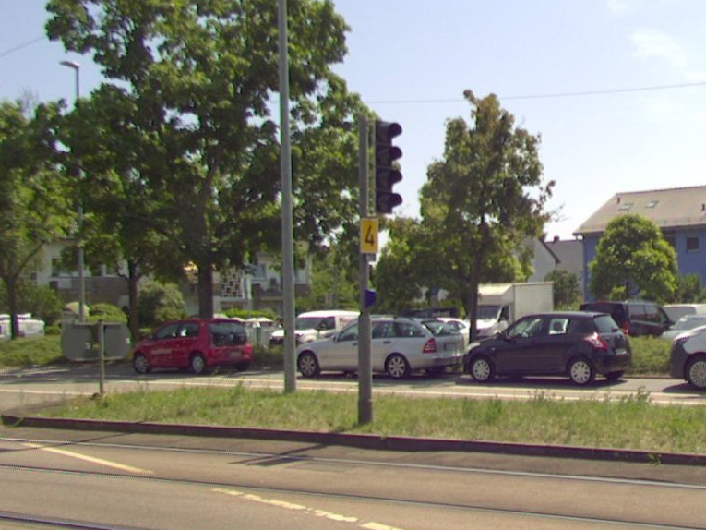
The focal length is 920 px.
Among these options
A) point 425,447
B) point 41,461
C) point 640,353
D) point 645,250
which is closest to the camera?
point 425,447

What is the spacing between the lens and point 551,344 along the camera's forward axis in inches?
729

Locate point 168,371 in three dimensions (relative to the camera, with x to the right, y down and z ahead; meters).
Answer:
(-5.33, 3.09, 28.72)

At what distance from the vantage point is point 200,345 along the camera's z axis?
2544 centimetres

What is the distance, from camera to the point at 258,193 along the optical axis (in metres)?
30.5

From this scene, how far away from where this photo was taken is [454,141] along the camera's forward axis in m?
22.0

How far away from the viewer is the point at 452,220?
77.8 ft

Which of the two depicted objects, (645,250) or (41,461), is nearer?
(41,461)

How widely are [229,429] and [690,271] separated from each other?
50818 millimetres

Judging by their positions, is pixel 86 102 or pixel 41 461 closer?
pixel 41 461

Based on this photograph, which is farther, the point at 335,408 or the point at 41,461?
the point at 335,408

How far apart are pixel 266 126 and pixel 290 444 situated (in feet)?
73.3

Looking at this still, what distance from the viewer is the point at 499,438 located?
977 centimetres

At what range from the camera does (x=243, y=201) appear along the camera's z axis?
31.0 metres

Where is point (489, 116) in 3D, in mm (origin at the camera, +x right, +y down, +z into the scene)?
(3511, -3681, 23451)

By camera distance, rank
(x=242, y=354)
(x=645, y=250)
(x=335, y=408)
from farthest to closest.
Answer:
(x=645, y=250), (x=242, y=354), (x=335, y=408)

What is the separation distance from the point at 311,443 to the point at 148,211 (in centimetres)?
2392

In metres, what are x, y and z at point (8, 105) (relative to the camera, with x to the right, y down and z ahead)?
(-12.41, -5.67, 37.25)

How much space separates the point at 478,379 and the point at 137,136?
15.4m

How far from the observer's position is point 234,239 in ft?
98.4

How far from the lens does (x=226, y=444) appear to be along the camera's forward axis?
1107 cm

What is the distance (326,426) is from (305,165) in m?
20.1

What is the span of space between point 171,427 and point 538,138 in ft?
44.6
